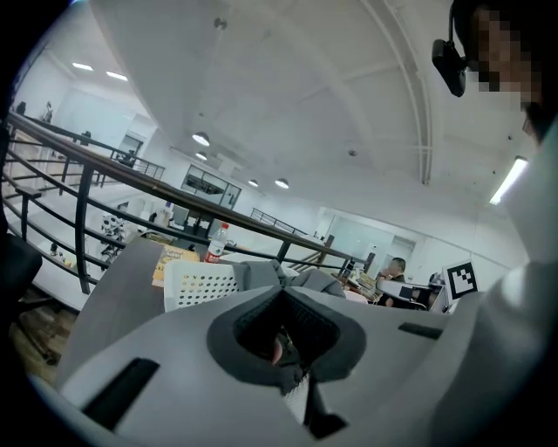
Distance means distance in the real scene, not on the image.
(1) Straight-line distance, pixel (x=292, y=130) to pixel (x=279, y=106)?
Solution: 81.5 cm
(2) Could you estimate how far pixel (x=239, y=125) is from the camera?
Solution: 359.6 cm
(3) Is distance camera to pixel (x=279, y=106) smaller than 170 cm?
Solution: no
